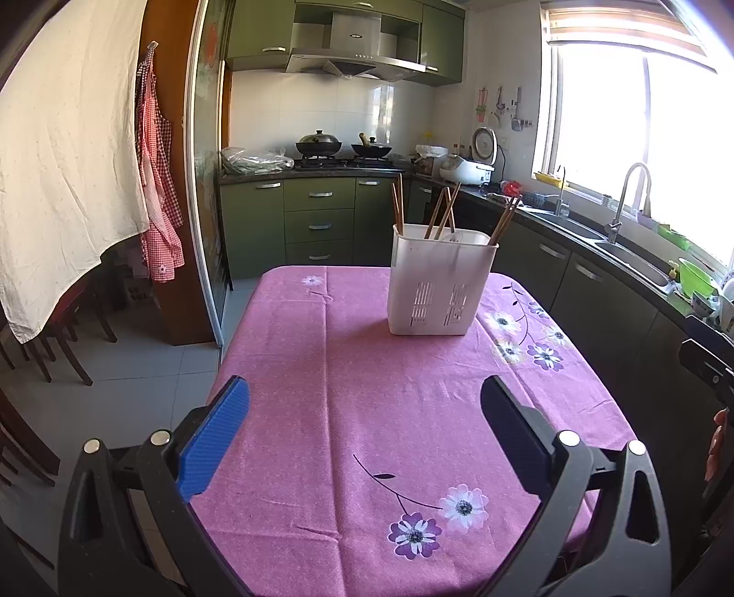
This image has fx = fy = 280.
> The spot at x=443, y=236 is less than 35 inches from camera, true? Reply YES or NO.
YES
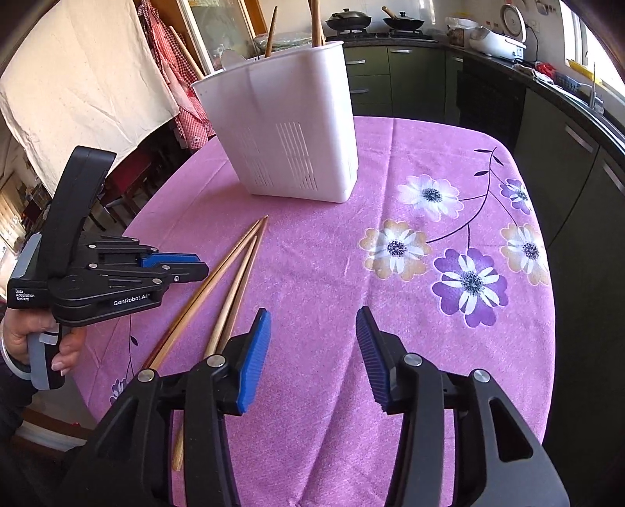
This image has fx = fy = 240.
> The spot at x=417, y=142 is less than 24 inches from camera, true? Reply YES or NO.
YES
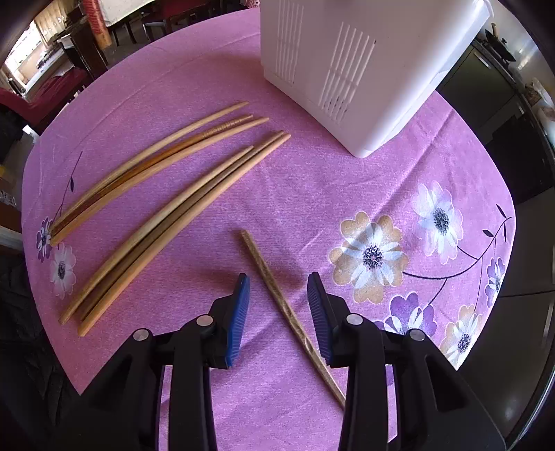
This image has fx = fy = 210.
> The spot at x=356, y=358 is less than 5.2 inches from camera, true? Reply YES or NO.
YES
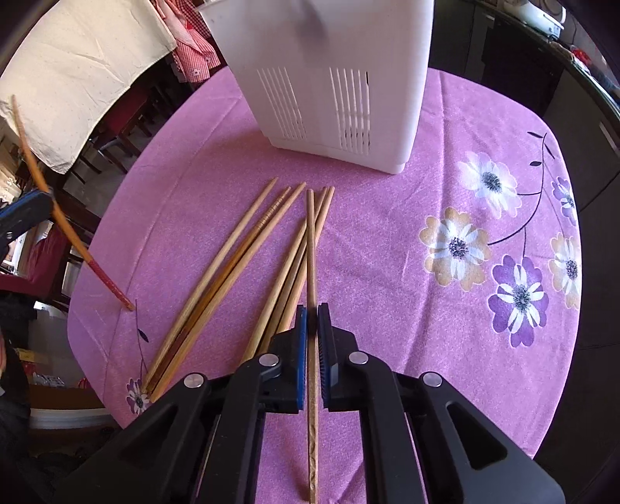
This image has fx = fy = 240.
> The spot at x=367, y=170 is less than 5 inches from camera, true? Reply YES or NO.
NO
